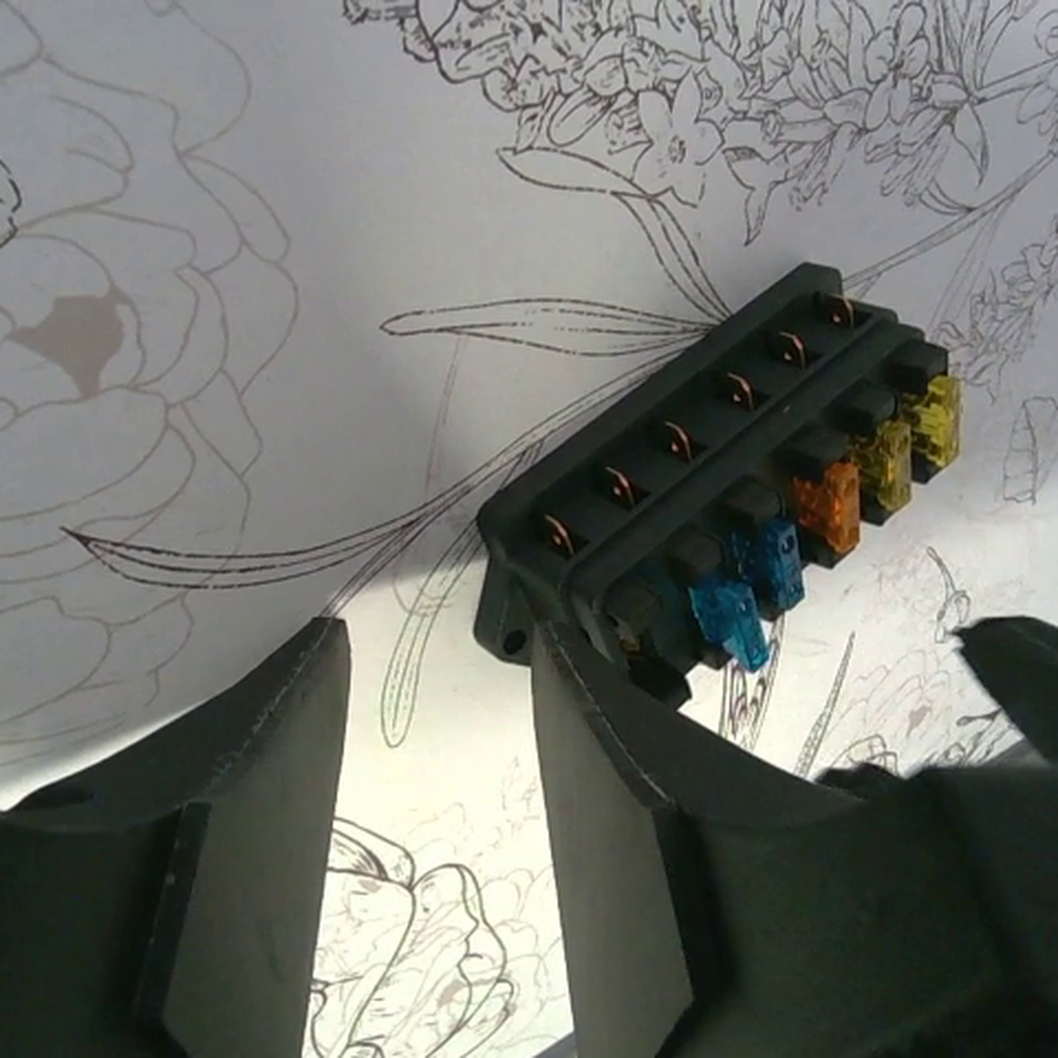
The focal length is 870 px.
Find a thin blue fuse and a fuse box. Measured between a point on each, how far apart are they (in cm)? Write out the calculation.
Thin blue fuse: at (724, 605), depth ≈ 15.2 cm
Fuse box: at (671, 527), depth ≈ 15.1 cm
Offset in the image plane ≈ 1.7 cm
Depth offset = 15.2 - 15.1 = 0.1 cm
Straight-line distance = sqrt(offset in the image plane^2 + depth offset^2) = sqrt(1.7^2 + 0.1^2) = 1.7 cm
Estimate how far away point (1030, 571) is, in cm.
31.4
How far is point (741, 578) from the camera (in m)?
0.161
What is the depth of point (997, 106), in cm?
19.8
